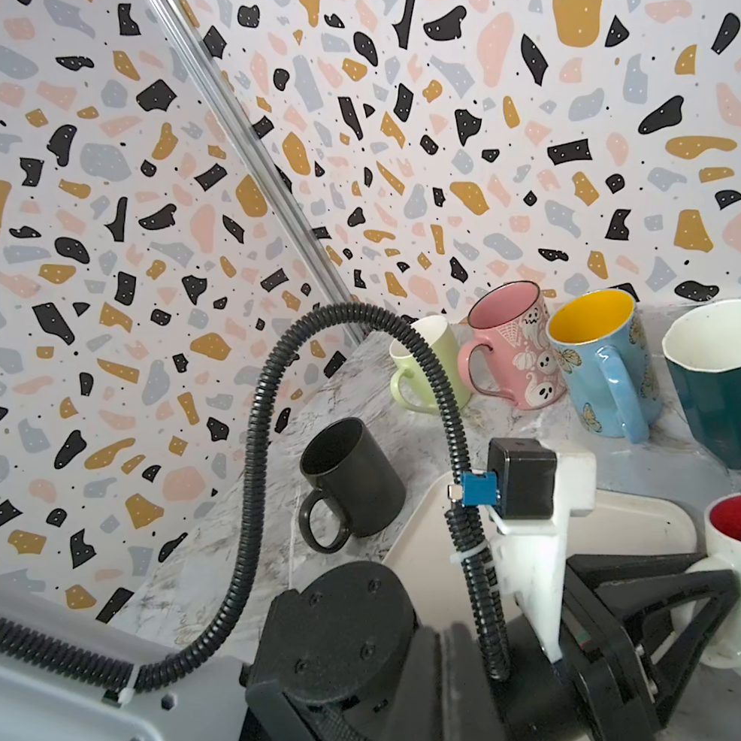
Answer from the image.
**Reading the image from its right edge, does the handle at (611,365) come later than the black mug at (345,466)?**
no

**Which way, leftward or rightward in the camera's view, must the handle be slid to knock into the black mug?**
leftward

